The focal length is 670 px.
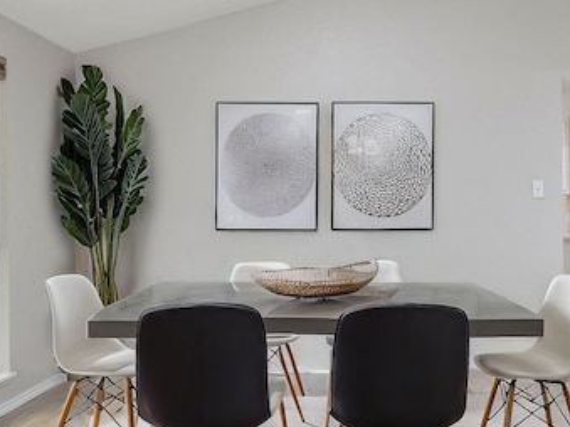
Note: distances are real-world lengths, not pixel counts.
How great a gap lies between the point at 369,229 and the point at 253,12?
172cm

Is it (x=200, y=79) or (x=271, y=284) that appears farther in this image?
(x=200, y=79)

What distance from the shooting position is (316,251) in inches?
182

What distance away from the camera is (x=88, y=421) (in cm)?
375

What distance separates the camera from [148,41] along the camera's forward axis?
188 inches

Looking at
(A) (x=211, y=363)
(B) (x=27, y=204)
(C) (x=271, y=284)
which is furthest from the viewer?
(B) (x=27, y=204)

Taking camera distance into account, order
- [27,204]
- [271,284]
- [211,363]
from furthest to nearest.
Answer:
1. [27,204]
2. [271,284]
3. [211,363]

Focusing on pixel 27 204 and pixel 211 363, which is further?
pixel 27 204

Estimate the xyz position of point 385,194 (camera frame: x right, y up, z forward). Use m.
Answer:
(0.70, 0.13, 4.56)

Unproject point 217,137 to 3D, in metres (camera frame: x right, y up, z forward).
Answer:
(-0.45, 0.53, 4.70)

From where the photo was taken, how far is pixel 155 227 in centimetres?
480

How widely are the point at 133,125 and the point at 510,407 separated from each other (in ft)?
9.99

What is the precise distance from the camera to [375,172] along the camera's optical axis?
14.9 ft

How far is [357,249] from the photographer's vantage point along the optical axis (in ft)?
15.1

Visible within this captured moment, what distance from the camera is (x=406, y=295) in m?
2.93

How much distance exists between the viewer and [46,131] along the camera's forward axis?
14.7 feet

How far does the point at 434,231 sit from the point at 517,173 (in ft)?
2.31

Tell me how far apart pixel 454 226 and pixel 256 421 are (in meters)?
2.67

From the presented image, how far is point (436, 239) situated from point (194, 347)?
274 cm

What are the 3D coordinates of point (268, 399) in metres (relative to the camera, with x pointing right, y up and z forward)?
(-0.05, -0.61, 2.26)

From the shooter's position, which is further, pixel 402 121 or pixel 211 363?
pixel 402 121

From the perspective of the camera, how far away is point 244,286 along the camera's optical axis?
338cm

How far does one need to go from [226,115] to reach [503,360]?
2647mm
